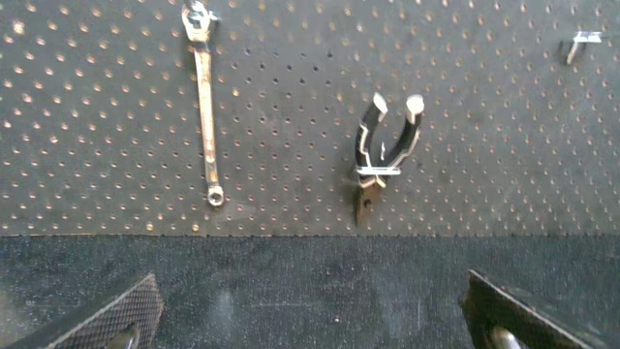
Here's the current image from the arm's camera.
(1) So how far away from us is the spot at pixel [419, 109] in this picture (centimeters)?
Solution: Roughly 27.6 centimeters from the viewpoint.
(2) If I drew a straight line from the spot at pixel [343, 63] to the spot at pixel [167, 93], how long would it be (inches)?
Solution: I get 6.8 inches.
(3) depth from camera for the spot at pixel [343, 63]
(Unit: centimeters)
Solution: 30.3 centimeters, roughly.
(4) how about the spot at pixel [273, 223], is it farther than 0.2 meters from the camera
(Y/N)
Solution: Y.
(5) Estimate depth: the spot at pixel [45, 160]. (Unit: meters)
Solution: It's 0.325 meters away.
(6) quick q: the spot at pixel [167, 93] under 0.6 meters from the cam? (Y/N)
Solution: Y.
